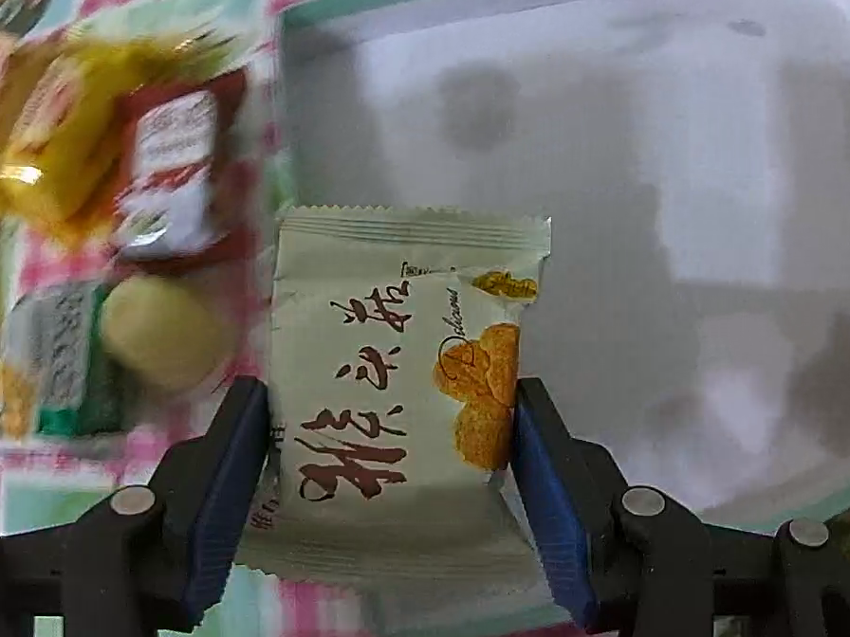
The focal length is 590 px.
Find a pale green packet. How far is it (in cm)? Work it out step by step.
Pixel: (394, 314)
Opposite edges: (270, 392), (513, 402)
Size in pixels = √((513 − 270)² + (402 − 392)²) = 243 px
Real size ≈ 4.8 cm
Distance from the camera = focal length × real size / size in pixels = 590 × 4.8 / 243 = 11.7 cm
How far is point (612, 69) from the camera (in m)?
0.221
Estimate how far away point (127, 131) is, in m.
0.220
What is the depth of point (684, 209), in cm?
19.2
